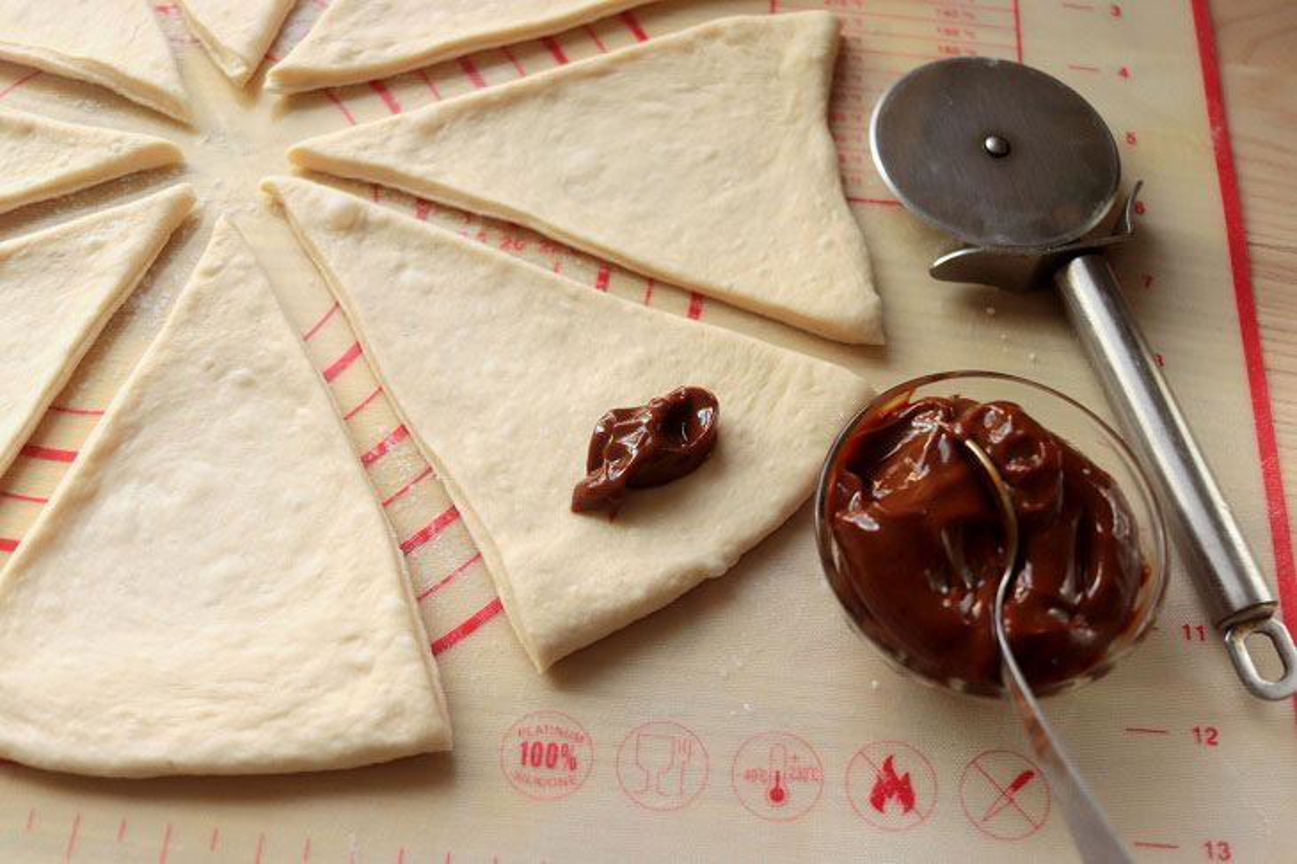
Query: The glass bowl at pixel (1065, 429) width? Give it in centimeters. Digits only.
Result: 8.0
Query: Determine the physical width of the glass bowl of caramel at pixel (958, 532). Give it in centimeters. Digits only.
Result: 7.9
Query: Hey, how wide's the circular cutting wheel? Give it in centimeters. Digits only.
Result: 6.8
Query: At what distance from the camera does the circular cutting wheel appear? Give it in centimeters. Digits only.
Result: 45.1
